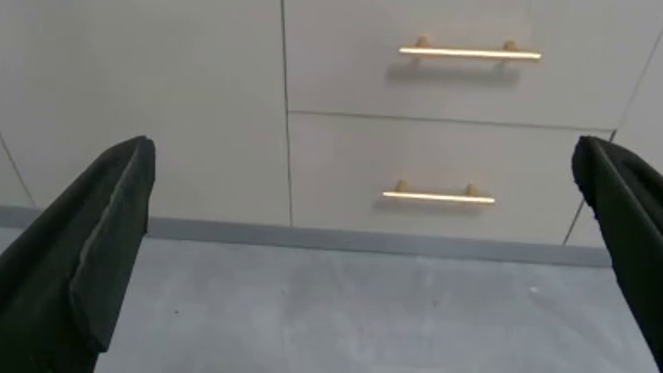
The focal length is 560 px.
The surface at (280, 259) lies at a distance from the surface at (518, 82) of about 466 mm.
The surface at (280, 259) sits 919 mm from the camera.
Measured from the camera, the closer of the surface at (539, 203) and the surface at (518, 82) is the surface at (518, 82).
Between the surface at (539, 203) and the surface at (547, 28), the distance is 297 mm.
